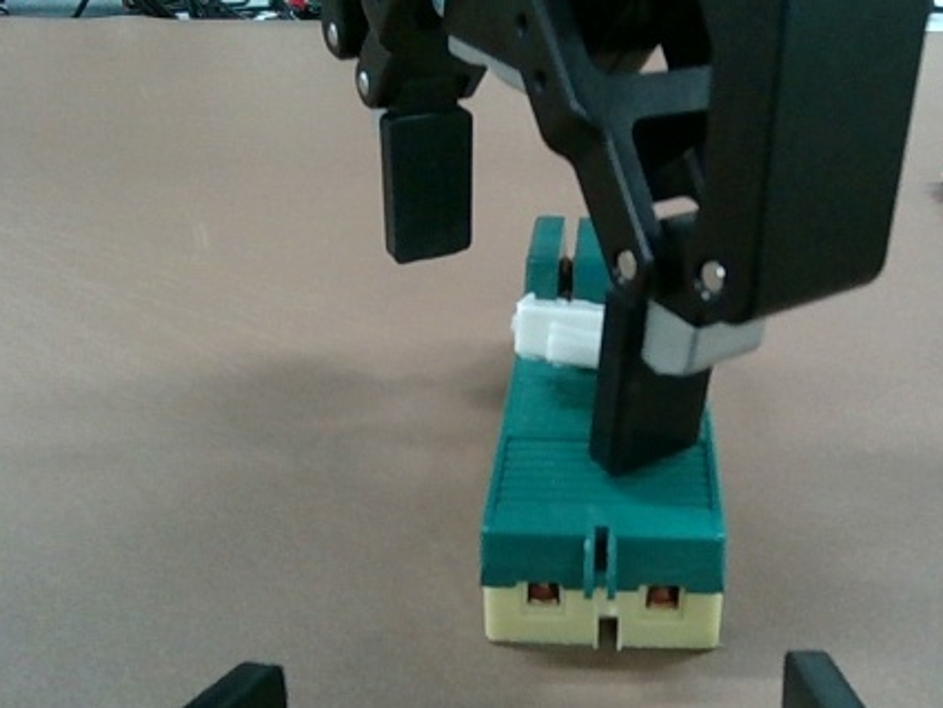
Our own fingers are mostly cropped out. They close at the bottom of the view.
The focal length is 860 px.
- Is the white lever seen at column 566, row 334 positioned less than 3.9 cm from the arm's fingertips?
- No.
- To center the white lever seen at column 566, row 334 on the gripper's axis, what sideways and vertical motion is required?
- Right by 0.6 cm, up by 6.9 cm.
